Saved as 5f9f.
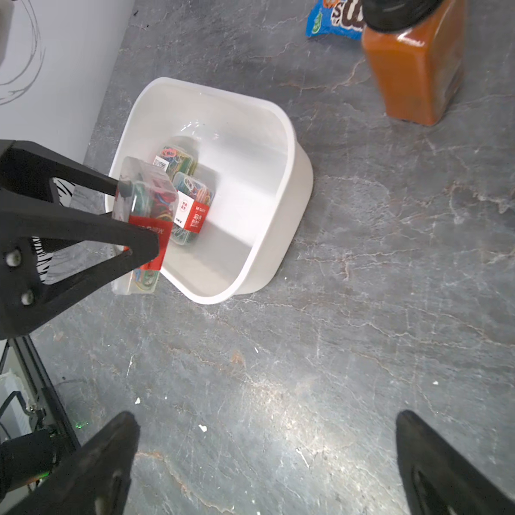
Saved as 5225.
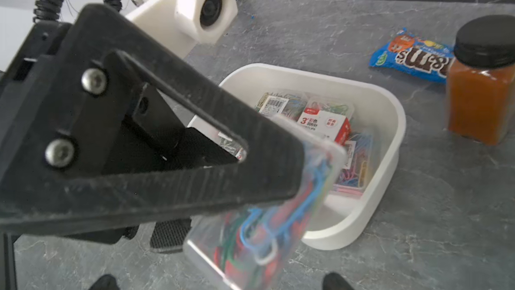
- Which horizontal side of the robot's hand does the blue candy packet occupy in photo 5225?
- Right
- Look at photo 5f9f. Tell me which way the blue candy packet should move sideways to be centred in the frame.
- Left
